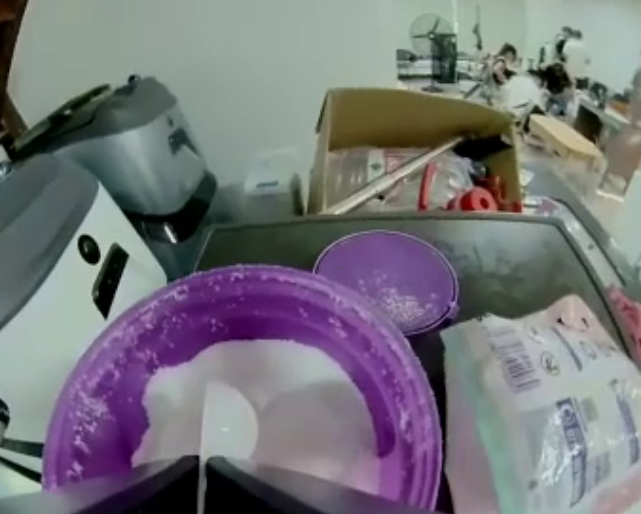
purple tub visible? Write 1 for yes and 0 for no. 1
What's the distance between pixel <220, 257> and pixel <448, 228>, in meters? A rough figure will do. Somewhere around 0.33 m.
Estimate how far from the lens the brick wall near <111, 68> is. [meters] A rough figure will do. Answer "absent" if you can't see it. absent
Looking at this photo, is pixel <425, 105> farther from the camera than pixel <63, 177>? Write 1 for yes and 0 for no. 1
